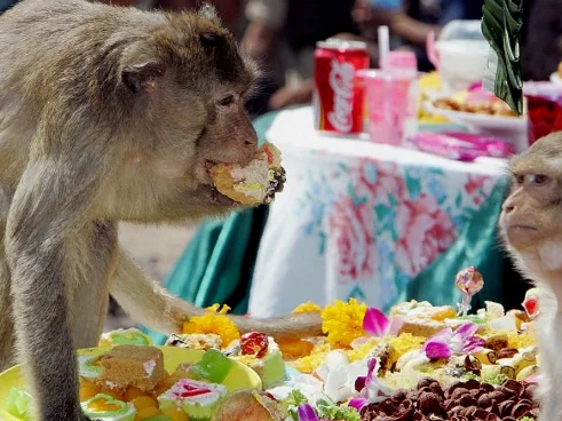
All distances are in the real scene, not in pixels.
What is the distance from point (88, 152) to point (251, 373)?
0.63 m

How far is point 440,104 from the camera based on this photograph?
462 centimetres

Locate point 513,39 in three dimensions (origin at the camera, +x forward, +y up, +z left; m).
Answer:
(2.51, 0.35, -0.48)

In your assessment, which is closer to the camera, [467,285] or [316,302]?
[467,285]

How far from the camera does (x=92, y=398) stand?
280 cm

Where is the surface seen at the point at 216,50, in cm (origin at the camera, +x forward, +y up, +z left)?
(303, 40, 16)

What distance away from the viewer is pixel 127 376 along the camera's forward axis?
2.65 meters

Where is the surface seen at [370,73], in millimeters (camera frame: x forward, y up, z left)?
(4491, 506, -330)

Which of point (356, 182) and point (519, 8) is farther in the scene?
point (356, 182)

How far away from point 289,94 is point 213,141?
20.1 ft

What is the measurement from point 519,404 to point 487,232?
1697 mm

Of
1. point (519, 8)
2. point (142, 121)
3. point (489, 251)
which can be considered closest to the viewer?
point (519, 8)

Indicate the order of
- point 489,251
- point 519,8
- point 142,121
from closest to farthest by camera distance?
point 519,8
point 142,121
point 489,251

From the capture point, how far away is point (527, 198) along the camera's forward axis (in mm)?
2196

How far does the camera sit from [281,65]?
9.85 m

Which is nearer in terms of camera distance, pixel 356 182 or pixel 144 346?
pixel 144 346

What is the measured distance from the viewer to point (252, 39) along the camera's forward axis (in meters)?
9.51

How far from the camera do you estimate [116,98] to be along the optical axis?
2.87 meters

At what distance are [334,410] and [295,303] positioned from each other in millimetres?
1922

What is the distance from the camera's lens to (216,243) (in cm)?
491

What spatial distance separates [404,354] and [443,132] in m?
1.83

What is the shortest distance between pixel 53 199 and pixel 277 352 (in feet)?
2.15

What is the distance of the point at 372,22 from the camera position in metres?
8.19
